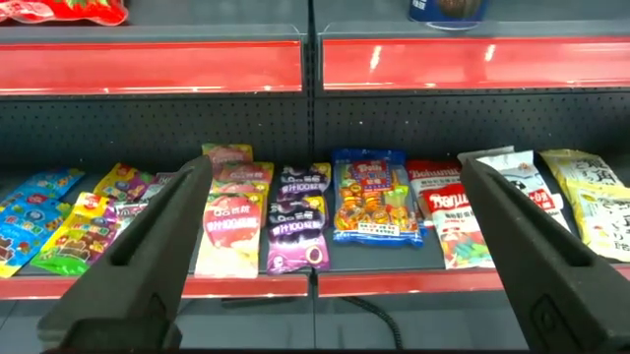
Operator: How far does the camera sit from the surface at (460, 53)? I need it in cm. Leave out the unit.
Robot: 25
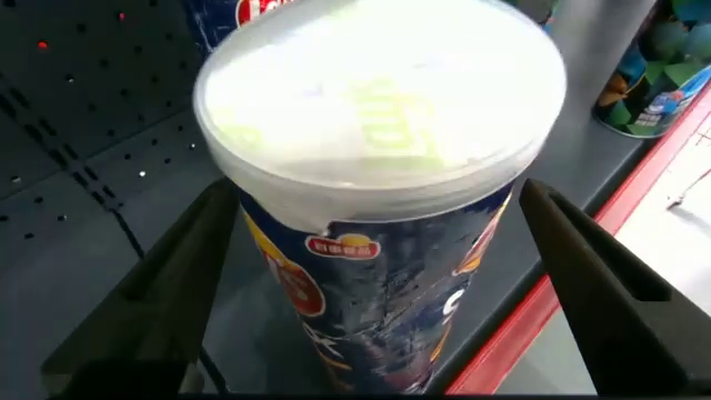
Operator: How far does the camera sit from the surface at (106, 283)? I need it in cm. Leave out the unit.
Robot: 28
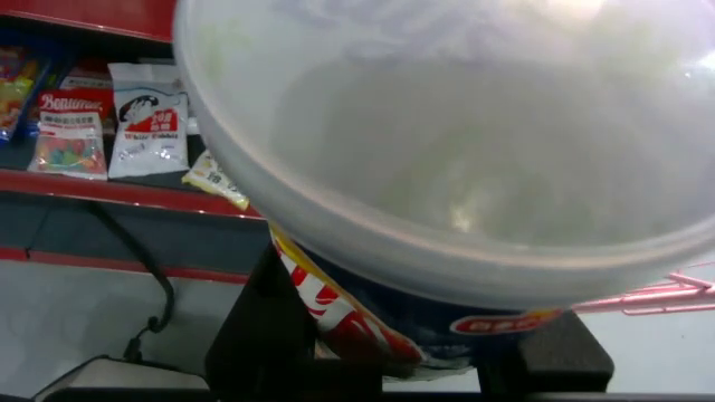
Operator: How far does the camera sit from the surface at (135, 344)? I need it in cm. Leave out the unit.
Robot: 96
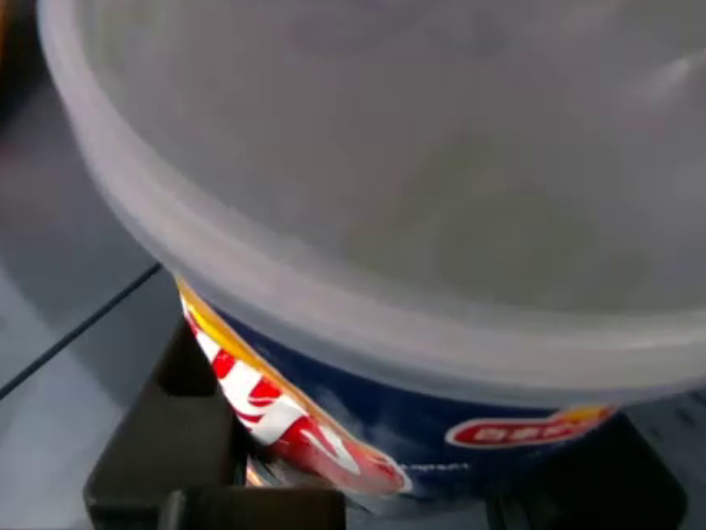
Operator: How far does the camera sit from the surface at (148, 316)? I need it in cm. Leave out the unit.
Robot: 27
